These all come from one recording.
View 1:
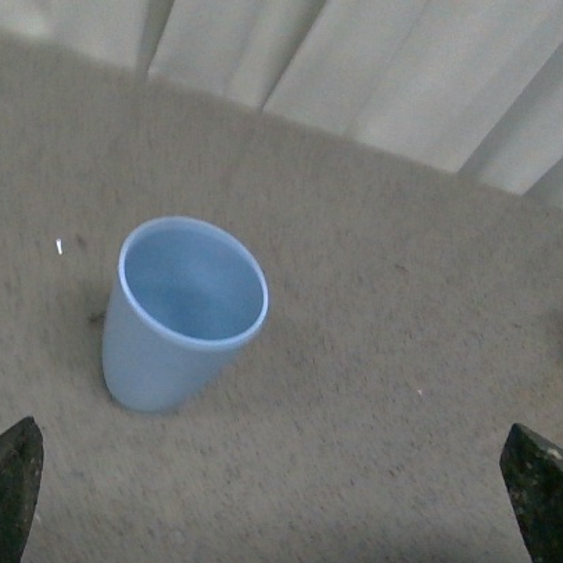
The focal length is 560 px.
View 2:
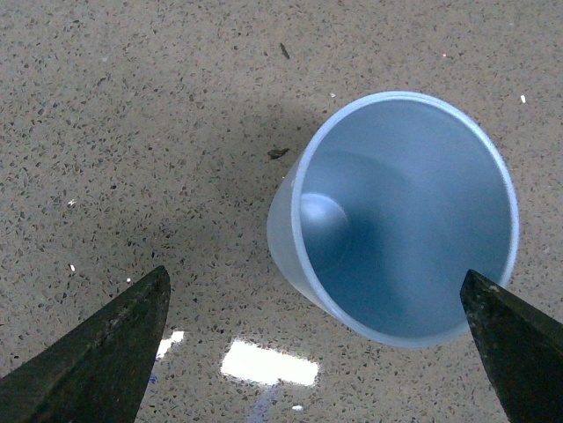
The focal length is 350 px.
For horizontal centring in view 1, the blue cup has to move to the right.
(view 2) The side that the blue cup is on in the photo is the right.
